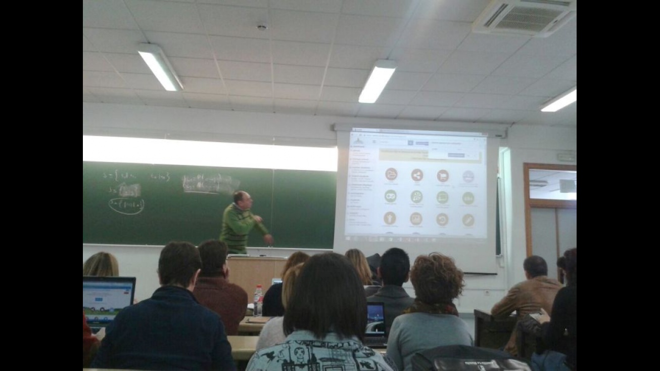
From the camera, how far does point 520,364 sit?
1.41m

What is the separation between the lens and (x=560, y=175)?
22.1 feet

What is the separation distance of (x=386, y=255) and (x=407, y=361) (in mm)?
1085

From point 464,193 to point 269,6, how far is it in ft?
13.2

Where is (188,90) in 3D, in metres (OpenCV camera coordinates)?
(-1.76, -1.18, 5.32)

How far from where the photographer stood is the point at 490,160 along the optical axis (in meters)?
6.30

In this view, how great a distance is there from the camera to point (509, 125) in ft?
21.2

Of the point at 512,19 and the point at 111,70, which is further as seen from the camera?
the point at 111,70

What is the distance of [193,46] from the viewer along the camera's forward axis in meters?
4.11

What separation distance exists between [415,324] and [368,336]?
0.57m

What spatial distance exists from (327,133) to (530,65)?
280 cm

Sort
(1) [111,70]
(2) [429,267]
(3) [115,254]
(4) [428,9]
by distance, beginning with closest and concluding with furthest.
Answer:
1. (2) [429,267]
2. (4) [428,9]
3. (1) [111,70]
4. (3) [115,254]

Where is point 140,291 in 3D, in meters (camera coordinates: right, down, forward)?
(-2.59, 1.45, 5.86)

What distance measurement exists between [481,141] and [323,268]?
5.54m

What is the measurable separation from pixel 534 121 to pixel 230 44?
4.60 metres

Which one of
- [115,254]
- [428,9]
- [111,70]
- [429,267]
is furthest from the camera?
[115,254]

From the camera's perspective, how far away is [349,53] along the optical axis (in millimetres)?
4172

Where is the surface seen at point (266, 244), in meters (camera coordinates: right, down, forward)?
(-0.88, 0.81, 5.90)

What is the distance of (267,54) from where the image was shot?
4.25 meters

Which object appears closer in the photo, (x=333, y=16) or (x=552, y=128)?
(x=333, y=16)

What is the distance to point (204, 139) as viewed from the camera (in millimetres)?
5984

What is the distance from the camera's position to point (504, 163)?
21.7ft

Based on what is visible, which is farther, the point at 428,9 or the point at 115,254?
the point at 115,254
